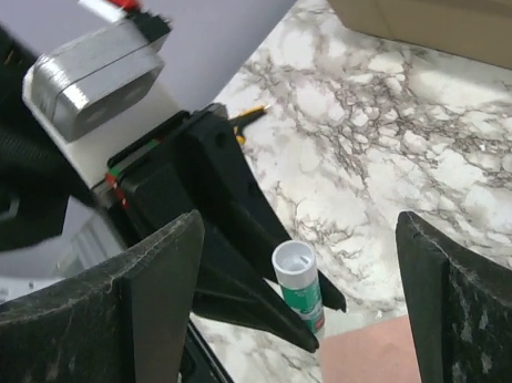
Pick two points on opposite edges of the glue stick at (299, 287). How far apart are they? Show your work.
Physical size ≈ 1.7 cm
Opposite edges: (282, 290), (318, 284)
Apparent size = √((318 - 282)² + (290 - 284)²) = 36 px
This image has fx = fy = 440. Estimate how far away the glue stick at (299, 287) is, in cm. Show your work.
Distance from the camera = focal length · physical size / apparent size = 440 · 1.7 / 36 = 20.8 cm
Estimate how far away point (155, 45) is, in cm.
18.2
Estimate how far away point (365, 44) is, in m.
0.671
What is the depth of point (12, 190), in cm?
24.9
